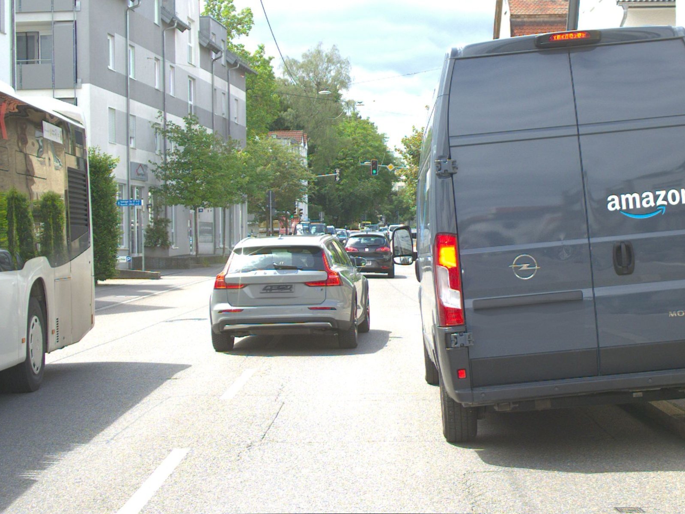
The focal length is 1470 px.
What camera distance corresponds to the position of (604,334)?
370 inches

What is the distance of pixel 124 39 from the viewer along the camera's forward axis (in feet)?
191

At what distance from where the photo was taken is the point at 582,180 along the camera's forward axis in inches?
370

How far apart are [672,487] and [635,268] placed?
1469mm

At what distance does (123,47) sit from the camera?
191 ft

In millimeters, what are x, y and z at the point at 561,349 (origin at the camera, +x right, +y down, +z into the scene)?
(1406, 588, 9408)

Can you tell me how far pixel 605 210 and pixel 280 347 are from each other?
1047 centimetres

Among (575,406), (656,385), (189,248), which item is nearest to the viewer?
(656,385)

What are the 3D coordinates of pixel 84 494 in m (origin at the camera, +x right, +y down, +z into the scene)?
(-1.48, 1.35, 8.44)

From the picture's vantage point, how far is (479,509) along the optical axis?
7.91m

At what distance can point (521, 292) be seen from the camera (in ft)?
30.9

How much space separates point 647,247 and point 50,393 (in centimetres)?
701

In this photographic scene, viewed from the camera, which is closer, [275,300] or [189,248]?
[275,300]

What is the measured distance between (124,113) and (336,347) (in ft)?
132

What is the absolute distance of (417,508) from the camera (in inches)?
312

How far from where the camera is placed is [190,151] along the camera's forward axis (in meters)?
62.7

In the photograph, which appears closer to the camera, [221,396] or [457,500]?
[457,500]

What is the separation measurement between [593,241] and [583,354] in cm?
72

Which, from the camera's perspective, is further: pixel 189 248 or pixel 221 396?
pixel 189 248

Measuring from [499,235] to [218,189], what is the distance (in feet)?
176

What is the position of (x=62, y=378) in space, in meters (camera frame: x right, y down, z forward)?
(-2.89, 1.25, 15.12)

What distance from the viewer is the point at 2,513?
8029mm

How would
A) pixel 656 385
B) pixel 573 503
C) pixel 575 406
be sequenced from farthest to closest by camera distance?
pixel 575 406 > pixel 656 385 > pixel 573 503
